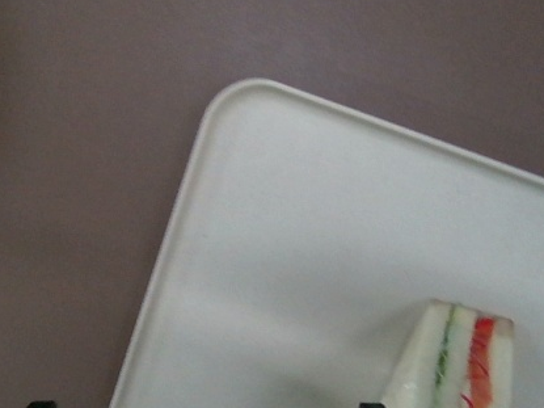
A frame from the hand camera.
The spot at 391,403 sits 10.1 inches from the camera.
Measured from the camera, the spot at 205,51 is 12.2 inches away.
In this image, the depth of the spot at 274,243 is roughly 12.2 inches.
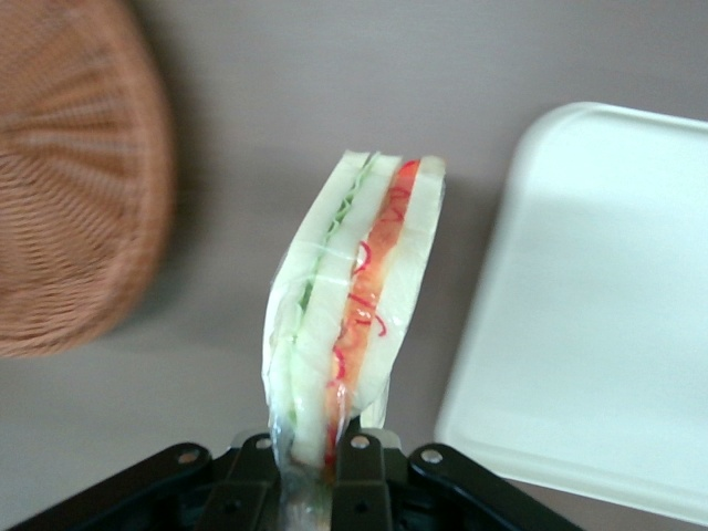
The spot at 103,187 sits 11.3 inches from the camera.
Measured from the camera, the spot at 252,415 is 13.8 inches away.
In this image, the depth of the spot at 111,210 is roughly 11.5 inches.
